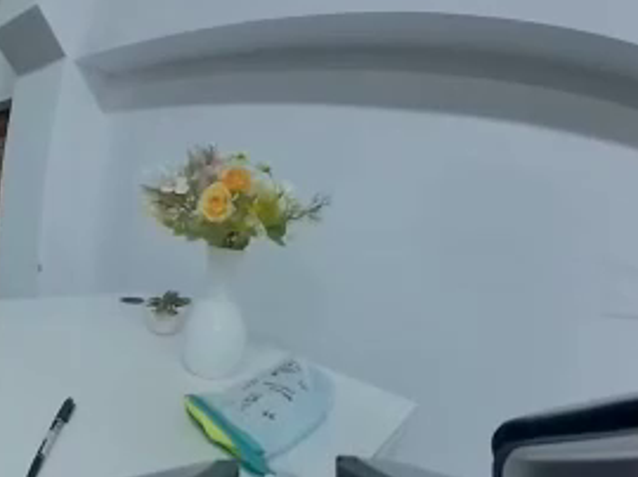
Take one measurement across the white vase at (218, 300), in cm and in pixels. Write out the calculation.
True size ~ 19.3 cm
Opposite edges: (211, 377), (223, 248)
Apparent size = sqrt((223 - 211)**2 + (377 - 248)**2) = 130 px
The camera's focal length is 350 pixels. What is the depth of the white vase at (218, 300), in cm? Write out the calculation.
Distance from the camera = focal length * true size / apparent size = 350 * 19.3 / 130 = 52.0 cm
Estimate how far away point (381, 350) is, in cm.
79.9
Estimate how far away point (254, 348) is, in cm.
69.4
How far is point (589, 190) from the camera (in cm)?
58.0
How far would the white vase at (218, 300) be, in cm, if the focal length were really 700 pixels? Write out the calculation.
Distance from the camera = focal length * true size / apparent size = 700 * 19.3 / 130 = 103.9 cm
